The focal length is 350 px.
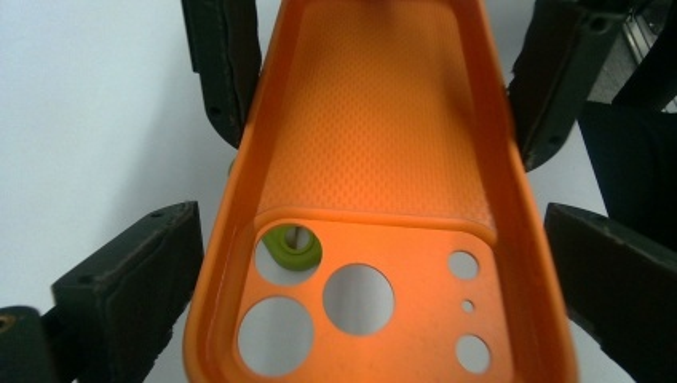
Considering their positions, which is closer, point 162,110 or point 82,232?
point 82,232

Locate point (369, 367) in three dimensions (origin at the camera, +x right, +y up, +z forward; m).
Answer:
(0.006, -0.036, 0.070)

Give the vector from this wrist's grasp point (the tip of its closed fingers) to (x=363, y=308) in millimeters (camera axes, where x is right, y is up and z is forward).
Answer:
(3, -58, 65)

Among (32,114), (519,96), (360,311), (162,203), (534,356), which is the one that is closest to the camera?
(534,356)

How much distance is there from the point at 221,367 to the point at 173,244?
0.027 meters

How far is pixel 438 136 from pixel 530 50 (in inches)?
1.23

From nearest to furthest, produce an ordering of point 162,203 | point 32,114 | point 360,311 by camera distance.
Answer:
point 360,311 → point 162,203 → point 32,114

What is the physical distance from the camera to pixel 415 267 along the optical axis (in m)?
0.081

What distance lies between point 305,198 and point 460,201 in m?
0.040

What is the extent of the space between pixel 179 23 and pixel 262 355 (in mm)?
238

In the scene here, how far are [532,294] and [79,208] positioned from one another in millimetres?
224

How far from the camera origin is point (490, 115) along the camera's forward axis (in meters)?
0.100

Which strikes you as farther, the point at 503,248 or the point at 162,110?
the point at 162,110

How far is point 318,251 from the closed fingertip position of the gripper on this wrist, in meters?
0.074

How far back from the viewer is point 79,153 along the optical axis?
0.208 meters

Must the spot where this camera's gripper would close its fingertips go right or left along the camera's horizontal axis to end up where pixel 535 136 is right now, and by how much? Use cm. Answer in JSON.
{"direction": "right", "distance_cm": 3.9}

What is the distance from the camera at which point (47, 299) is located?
17.4 centimetres

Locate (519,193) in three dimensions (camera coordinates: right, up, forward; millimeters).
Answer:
(43, -1, 83)

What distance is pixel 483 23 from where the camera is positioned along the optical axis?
0.112 meters

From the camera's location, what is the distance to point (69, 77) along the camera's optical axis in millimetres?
232

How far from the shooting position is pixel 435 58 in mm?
120

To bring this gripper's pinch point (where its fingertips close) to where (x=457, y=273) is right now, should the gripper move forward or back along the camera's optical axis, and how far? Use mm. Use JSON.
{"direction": "forward", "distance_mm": 74}

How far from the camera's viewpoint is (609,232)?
6.9 centimetres

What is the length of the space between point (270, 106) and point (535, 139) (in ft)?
0.233

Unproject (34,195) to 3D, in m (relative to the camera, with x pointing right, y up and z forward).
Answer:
(-0.174, -0.002, 0.196)

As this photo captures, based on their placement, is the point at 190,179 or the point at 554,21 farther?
the point at 190,179

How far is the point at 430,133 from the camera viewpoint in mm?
103
